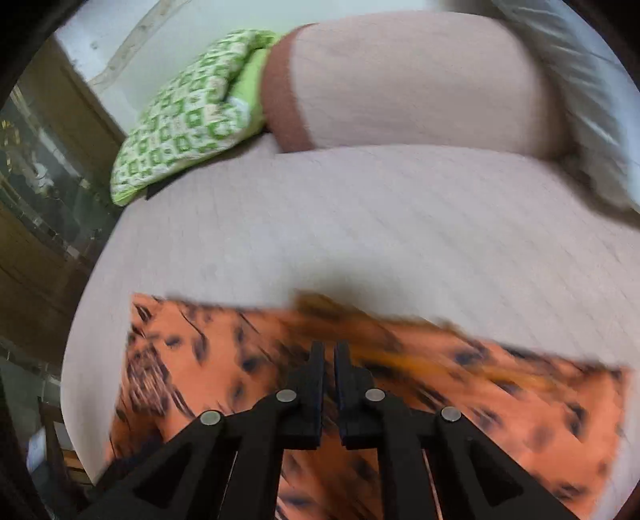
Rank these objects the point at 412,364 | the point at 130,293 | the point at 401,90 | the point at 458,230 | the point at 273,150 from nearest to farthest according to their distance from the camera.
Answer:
the point at 412,364 → the point at 458,230 → the point at 401,90 → the point at 130,293 → the point at 273,150

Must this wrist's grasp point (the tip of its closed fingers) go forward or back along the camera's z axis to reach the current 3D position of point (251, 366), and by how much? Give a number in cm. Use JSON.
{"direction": "forward", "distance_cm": 4.4}

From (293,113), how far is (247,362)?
0.382 m

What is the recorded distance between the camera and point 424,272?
7.51 inches

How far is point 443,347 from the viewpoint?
5.81 inches

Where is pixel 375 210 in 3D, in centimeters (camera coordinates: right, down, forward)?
(5.2, -7.2, 24.0)

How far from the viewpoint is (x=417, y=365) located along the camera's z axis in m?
0.146

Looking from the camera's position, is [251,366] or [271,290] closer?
[251,366]

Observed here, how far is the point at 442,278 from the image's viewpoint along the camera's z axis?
183 mm

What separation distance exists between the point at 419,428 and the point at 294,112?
1.433ft

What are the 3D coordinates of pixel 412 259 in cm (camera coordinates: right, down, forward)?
(7.6, -1.9, 20.0)

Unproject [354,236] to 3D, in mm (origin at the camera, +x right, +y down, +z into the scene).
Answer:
(29, -42, 231)

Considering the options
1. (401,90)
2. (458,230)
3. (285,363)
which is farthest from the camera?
(401,90)

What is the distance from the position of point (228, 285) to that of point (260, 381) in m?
0.124

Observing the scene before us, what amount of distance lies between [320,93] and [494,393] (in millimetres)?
425

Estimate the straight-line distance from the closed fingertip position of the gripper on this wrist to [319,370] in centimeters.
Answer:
3.2

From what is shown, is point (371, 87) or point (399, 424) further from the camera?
point (371, 87)

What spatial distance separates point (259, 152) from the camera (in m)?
0.398

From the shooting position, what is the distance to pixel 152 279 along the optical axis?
31.1cm

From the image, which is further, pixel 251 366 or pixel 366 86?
pixel 366 86

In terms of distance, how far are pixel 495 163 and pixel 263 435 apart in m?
0.346

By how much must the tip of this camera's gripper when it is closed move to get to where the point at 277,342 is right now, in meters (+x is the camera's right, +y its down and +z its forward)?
(-0.036, 0.010, 0.050)

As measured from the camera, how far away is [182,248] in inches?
12.53

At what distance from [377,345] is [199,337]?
0.155m

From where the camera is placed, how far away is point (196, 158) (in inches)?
15.65

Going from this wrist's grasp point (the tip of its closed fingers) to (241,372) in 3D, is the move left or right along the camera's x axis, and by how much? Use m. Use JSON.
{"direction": "left", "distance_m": 0.064}

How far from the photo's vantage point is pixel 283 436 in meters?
0.066
